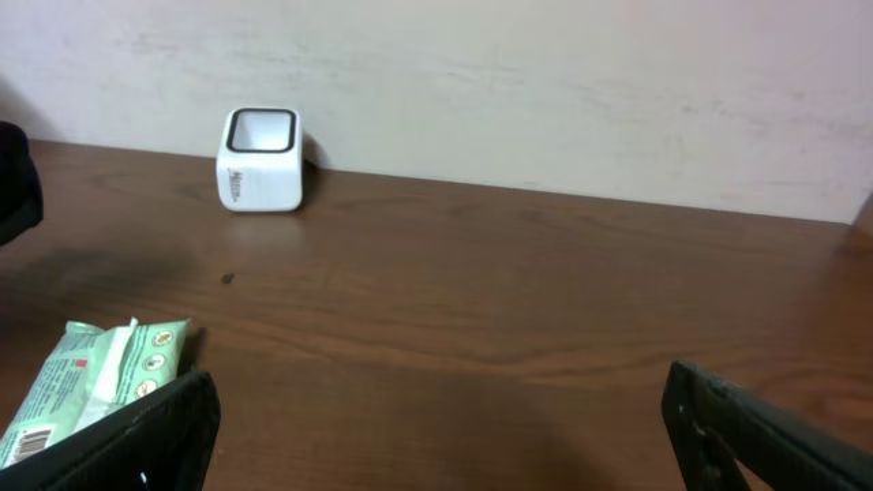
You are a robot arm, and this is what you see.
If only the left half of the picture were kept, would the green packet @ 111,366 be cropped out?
no
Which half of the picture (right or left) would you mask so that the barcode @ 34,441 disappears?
left
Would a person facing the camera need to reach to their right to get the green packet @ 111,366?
yes
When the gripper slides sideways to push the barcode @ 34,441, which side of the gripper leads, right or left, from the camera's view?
left
